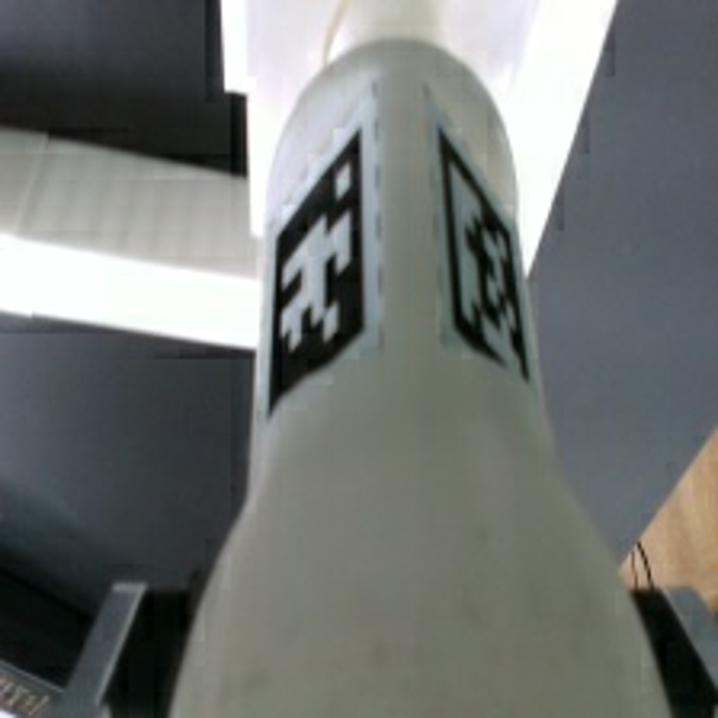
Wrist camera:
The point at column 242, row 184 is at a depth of 191 millimeters.
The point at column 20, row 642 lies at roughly 323 millimeters from the camera.
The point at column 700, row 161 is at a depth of 193 millimeters.
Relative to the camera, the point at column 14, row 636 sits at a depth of 321 millimeters.
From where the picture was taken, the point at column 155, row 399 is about 250 millimeters away.
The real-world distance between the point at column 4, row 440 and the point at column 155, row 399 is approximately 86 millimeters.
